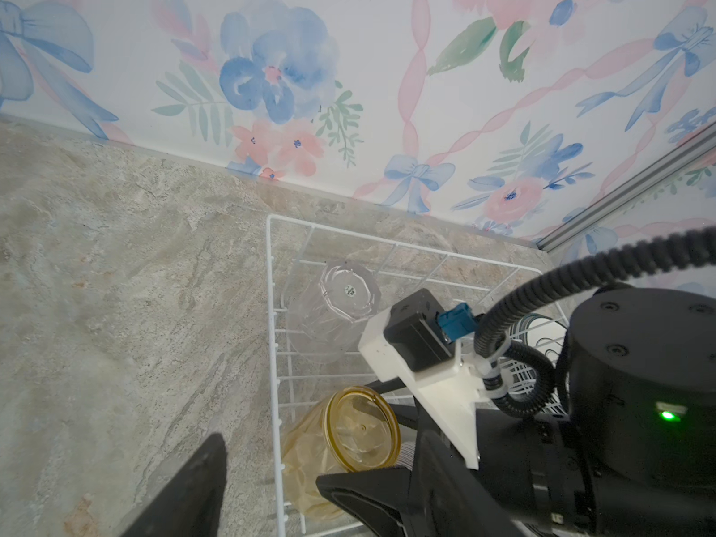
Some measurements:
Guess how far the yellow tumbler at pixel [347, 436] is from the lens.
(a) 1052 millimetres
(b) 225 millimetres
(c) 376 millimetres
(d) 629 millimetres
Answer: (b)
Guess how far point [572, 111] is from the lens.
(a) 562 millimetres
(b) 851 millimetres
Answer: (a)
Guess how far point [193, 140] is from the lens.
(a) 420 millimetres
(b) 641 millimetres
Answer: (a)
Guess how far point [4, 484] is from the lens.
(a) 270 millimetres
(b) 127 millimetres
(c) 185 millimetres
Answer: (c)
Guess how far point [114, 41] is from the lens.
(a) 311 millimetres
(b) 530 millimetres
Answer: (a)
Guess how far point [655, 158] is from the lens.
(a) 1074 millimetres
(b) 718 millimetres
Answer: (b)
